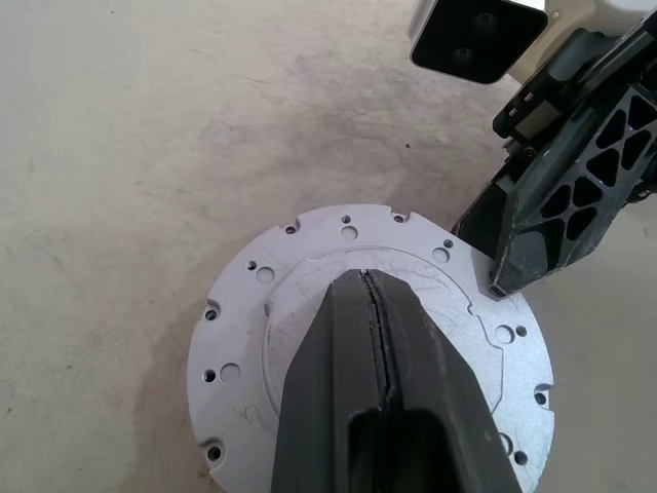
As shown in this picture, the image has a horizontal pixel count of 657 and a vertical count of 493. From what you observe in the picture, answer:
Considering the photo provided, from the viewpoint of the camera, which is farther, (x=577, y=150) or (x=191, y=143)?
(x=191, y=143)

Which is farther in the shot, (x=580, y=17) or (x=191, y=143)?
(x=191, y=143)

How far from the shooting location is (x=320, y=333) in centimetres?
7.7

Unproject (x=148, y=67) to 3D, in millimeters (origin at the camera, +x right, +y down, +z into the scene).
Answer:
(-91, -92, 204)

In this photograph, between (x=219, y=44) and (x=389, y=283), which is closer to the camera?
(x=389, y=283)

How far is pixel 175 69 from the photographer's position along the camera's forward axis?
0.20m

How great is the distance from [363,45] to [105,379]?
21.0 cm

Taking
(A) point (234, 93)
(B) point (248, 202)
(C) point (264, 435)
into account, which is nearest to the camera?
(C) point (264, 435)

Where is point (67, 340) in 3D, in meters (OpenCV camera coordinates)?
(-0.082, 0.029, 0.127)

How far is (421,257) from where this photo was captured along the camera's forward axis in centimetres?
12.8

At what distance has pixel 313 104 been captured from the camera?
0.657 feet

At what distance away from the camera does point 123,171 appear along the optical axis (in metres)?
0.17

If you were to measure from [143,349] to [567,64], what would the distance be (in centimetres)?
16.0

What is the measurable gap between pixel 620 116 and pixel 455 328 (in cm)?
7.4

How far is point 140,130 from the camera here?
0.592 feet

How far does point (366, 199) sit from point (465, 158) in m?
0.06

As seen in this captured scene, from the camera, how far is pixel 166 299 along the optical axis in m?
0.13

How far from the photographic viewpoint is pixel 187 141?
0.589 ft

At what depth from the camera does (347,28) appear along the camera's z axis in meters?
0.24

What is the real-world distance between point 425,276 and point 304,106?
4.60 inches

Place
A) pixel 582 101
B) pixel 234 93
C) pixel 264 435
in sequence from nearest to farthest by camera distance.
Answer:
pixel 264 435 < pixel 582 101 < pixel 234 93

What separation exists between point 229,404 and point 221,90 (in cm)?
15.4

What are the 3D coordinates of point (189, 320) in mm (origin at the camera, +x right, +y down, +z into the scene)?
(-44, 23, 128)
